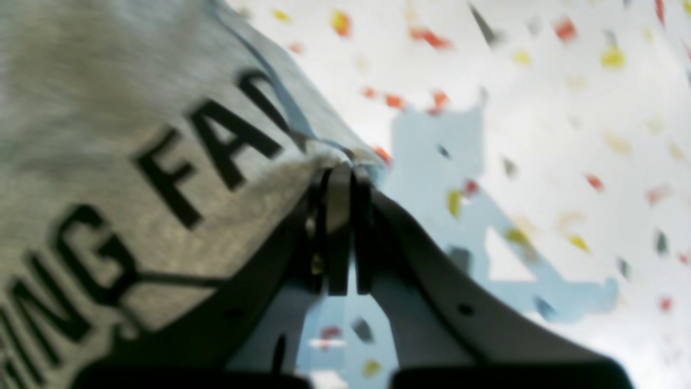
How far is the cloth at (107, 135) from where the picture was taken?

12.4 cm.

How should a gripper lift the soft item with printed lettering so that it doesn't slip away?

Pinch a fold of it firmly and lift slowly.

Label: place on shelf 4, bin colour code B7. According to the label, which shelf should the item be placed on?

It should be placed on shelf 4.

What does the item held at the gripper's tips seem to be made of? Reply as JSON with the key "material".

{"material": "fabric"}

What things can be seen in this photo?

Grey printed cloth, black gripper fingers, speckled surface

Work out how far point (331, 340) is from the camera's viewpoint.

13.4 cm.

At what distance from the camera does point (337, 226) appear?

8.8 cm.

